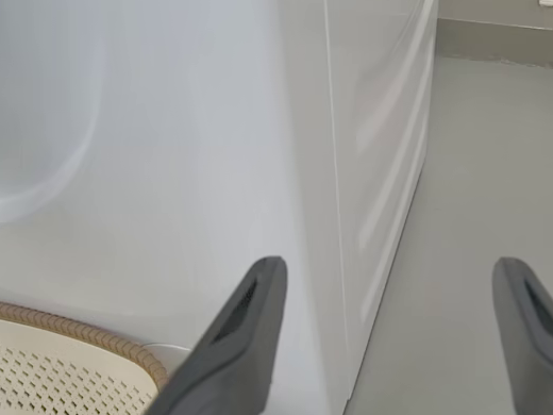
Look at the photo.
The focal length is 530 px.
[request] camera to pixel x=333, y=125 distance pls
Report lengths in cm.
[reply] Estimated at 28.5 centimetres.
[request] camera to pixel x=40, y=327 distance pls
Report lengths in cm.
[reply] Estimated at 45.0 centimetres.
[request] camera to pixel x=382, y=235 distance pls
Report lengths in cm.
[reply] Estimated at 50.5 centimetres.
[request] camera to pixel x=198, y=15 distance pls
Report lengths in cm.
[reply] Estimated at 21.2 centimetres.
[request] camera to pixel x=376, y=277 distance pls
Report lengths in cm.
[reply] Estimated at 52.5 centimetres.
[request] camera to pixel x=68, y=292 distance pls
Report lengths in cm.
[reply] Estimated at 41.5 centimetres.
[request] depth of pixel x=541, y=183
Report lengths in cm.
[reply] Depth: 71.3 centimetres.
